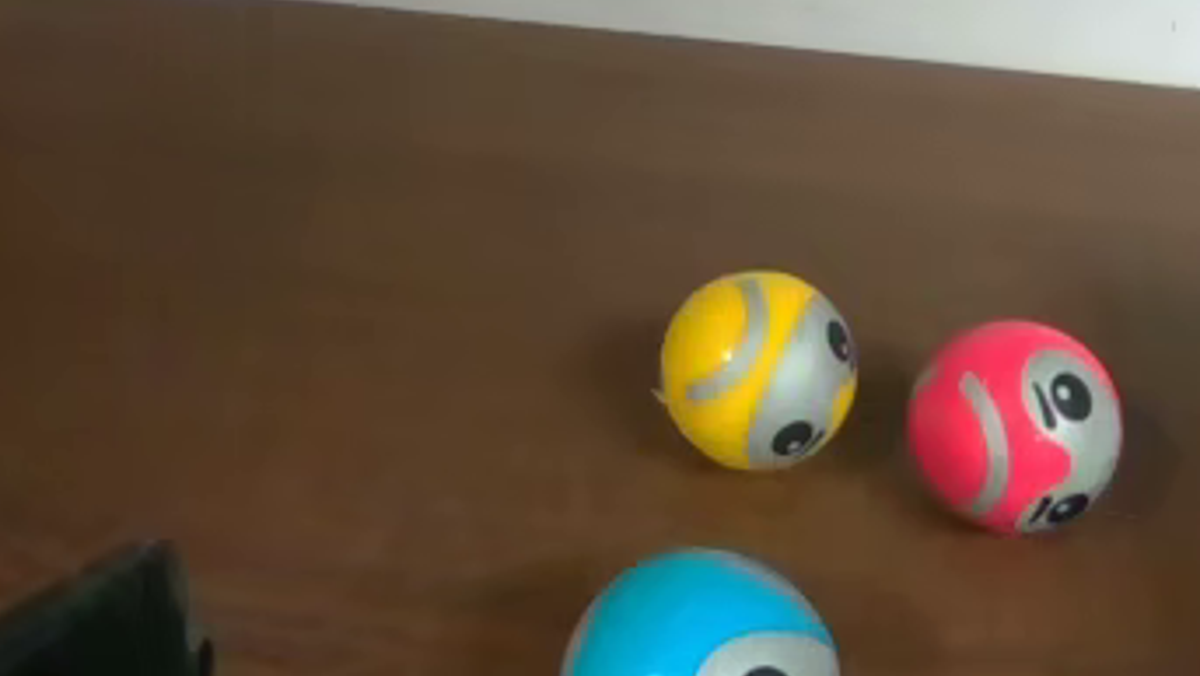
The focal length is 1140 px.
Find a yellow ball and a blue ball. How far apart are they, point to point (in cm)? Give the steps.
Yellow ball: at (760, 352), depth: about 32.1 cm
Blue ball: at (697, 663), depth: about 22.1 cm
Gap across the image: about 4.9 cm
Depth gap = 32.1 - 22.1 = 10.0 cm
Straight-line distance = sqrt(gap across the image^2 + depth gap^2) = sqrt(4.9^2 + 10.0^2) = 11.1 cm
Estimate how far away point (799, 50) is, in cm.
64.2
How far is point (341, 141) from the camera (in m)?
0.52
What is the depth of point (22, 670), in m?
0.07
